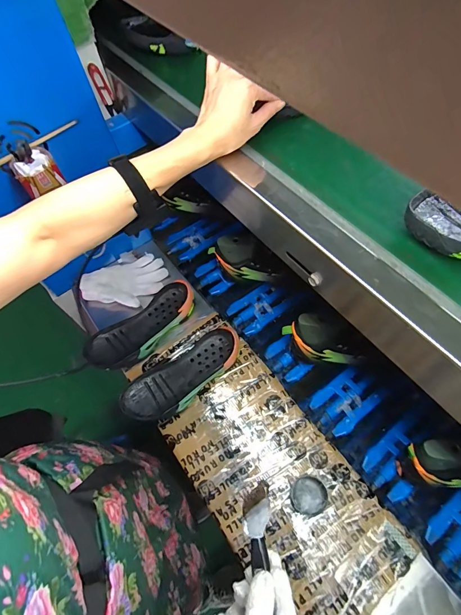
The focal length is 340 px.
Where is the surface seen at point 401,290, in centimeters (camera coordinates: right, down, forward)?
(17.3, -1.7, 34.1)

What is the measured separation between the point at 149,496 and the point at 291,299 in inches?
19.63

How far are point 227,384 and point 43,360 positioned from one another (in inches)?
39.90

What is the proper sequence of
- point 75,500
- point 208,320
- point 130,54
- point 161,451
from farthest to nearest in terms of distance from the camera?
point 161,451, point 208,320, point 130,54, point 75,500

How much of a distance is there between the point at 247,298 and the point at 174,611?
23.33 inches

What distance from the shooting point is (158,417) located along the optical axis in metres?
0.633

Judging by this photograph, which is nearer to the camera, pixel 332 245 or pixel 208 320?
pixel 332 245

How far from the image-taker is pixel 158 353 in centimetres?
73.2

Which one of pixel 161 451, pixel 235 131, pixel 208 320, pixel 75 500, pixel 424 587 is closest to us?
pixel 75 500

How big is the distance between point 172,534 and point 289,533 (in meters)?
0.219

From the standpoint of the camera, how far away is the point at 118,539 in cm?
36.6

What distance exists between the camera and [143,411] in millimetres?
651

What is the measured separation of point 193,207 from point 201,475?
2.101ft

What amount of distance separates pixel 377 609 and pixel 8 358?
4.498 ft

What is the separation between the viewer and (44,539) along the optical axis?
9.39 inches

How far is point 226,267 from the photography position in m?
0.786

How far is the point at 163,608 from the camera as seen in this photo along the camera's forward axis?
0.526m

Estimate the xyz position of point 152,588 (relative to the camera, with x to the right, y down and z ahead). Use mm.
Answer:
(-97, 350, 421)

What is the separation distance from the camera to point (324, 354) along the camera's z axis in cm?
66.5

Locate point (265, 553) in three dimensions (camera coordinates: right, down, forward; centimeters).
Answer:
(3.6, 25.7, 35.4)

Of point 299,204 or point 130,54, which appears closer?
point 299,204

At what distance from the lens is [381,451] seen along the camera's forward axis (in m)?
0.644

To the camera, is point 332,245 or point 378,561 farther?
point 378,561
